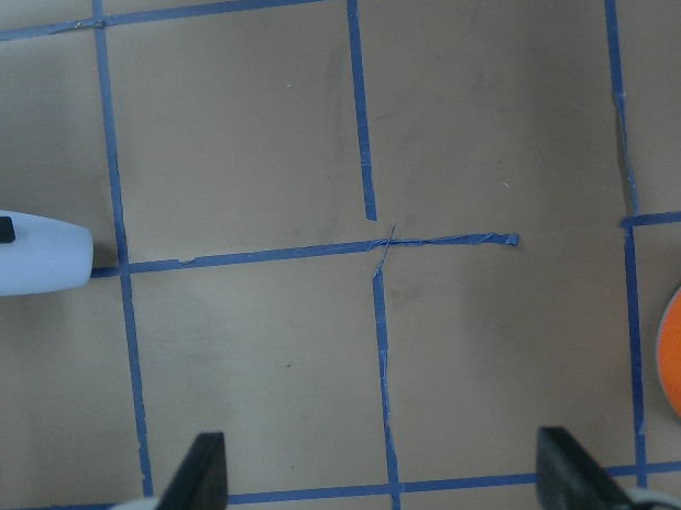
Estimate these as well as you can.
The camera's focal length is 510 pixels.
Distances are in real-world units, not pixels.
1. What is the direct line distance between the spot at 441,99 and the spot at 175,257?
29.5 centimeters.
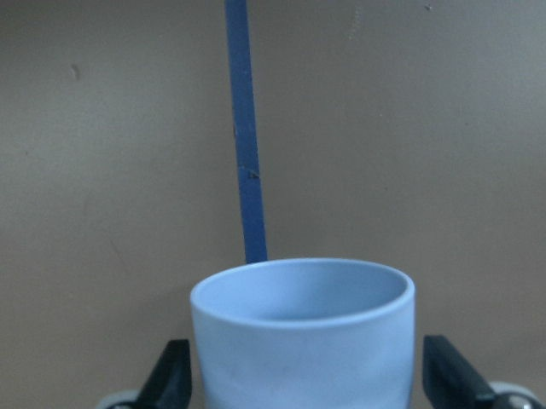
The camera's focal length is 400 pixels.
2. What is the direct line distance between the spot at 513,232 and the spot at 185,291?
16.5 centimeters.
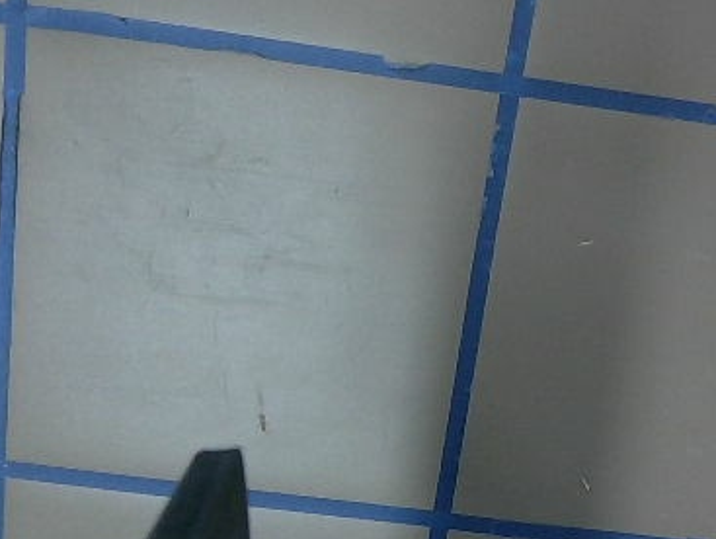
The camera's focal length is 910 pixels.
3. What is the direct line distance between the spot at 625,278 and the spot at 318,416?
17.7 centimeters.
